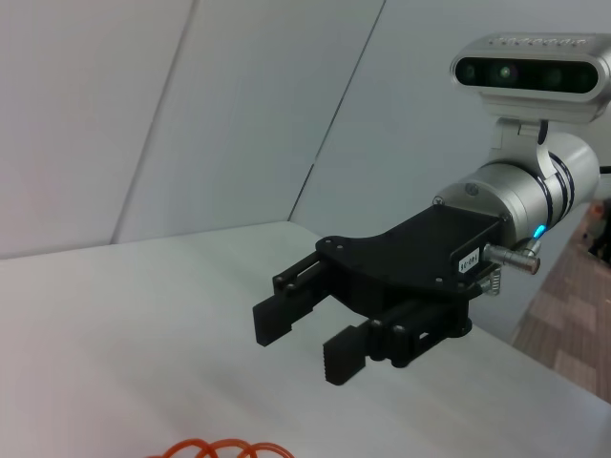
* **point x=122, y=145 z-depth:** 53.4 centimetres.
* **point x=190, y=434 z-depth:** 38.4 centimetres.
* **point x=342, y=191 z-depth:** 87.4 centimetres.
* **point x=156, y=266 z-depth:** 58.8 centimetres.
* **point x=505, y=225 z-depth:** 30.8 centimetres.
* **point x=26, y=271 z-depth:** 48.7 centimetres.
